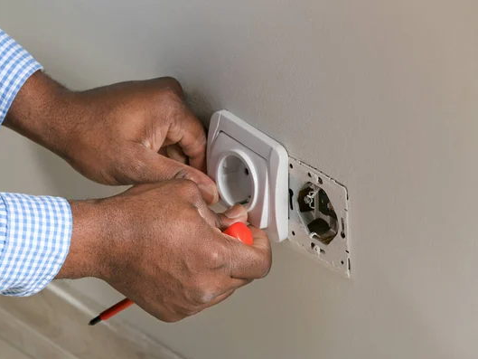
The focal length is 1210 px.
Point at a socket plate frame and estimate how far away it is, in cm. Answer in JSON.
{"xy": [299, 229], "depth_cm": 96.3}
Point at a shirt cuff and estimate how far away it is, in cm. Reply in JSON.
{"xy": [32, 244], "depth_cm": 88.8}
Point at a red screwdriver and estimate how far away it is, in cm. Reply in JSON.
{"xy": [229, 231], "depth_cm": 93.5}
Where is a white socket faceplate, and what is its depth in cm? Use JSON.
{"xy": [249, 172], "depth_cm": 96.1}
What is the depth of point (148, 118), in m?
0.982
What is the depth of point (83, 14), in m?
1.060
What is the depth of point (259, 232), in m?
0.966
